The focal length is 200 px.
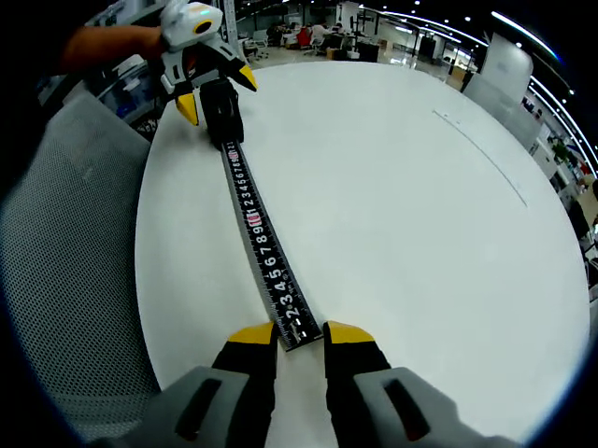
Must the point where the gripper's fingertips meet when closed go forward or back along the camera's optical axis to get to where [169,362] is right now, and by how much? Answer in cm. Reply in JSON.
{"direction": "back", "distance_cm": 1.8}

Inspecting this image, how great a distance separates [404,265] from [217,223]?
0.560 ft

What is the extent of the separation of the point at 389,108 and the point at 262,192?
304 mm

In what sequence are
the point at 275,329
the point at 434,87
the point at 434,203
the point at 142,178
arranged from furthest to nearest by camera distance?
the point at 434,87
the point at 142,178
the point at 434,203
the point at 275,329

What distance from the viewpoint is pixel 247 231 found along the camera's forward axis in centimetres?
15.8

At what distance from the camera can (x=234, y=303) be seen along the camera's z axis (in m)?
0.137

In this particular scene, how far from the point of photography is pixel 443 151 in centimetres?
23.7

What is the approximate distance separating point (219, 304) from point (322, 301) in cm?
8.0

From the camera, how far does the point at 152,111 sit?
26.03 inches

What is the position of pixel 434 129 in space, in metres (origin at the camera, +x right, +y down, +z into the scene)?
(0.246, -0.192, 0.274)

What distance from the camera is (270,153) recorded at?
220mm

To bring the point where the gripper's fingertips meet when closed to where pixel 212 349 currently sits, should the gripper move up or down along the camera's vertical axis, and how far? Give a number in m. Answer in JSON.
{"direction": "down", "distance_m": 0.027}

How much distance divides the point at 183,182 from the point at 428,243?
275 mm

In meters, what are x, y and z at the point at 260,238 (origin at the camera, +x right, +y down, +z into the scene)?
(-0.033, 0.006, 0.153)

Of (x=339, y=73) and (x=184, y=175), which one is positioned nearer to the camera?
(x=184, y=175)

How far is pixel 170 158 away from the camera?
23.2 cm

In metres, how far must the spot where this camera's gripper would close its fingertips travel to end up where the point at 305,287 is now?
0.027

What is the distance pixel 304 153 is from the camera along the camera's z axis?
0.717 ft

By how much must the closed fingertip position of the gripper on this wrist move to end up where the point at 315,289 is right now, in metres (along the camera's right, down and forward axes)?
(0.005, -0.018, 0.017)

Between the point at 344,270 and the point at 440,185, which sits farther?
the point at 440,185

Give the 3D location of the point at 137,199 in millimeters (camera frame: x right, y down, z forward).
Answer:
(-243, -48, 214)

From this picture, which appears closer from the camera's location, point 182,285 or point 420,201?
point 182,285

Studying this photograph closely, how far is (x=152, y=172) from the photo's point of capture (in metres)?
0.220

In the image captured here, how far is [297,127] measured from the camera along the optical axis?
250mm

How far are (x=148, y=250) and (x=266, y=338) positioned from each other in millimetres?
161

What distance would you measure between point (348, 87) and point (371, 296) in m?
0.435

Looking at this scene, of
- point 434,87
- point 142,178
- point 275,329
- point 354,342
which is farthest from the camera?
point 434,87
